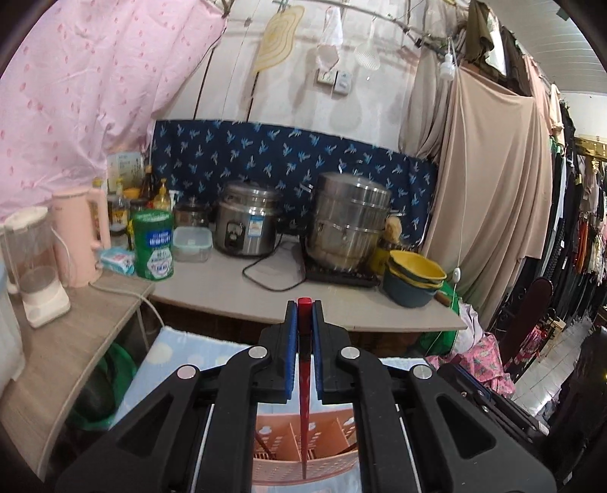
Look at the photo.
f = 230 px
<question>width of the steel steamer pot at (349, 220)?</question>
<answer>Approx. 25 centimeters</answer>
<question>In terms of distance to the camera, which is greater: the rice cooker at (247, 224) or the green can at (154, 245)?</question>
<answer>The rice cooker</answer>
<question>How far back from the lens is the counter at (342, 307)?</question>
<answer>Approx. 68 centimeters</answer>
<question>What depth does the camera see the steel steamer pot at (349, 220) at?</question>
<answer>Approx. 73 centimeters</answer>
